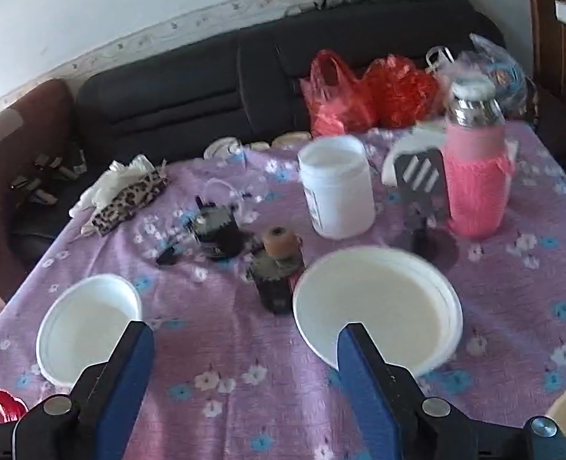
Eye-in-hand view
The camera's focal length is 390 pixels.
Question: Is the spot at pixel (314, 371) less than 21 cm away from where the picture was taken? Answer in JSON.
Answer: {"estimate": false}

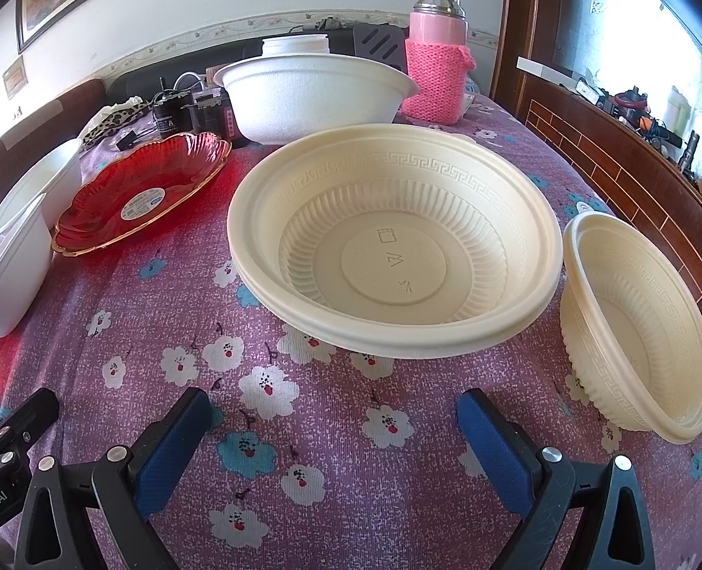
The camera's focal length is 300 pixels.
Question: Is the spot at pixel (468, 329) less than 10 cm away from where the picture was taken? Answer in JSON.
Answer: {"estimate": true}

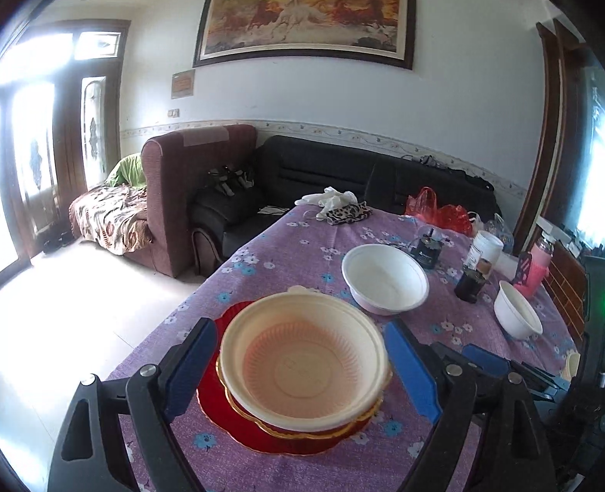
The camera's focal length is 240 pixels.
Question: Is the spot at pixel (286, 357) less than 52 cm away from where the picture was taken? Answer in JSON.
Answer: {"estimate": true}

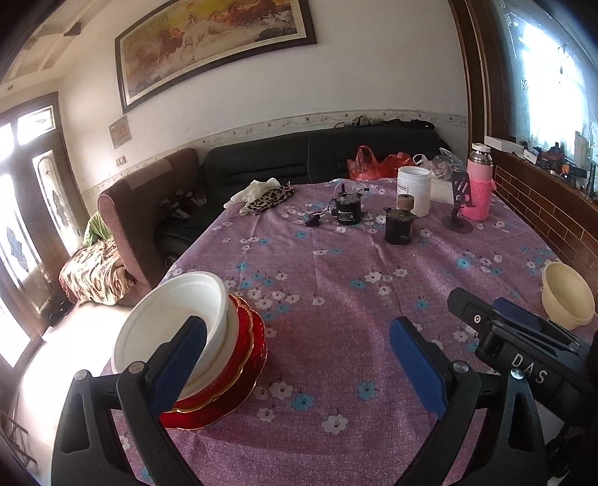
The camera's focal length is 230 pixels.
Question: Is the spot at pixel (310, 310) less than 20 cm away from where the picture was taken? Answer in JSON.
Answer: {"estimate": false}

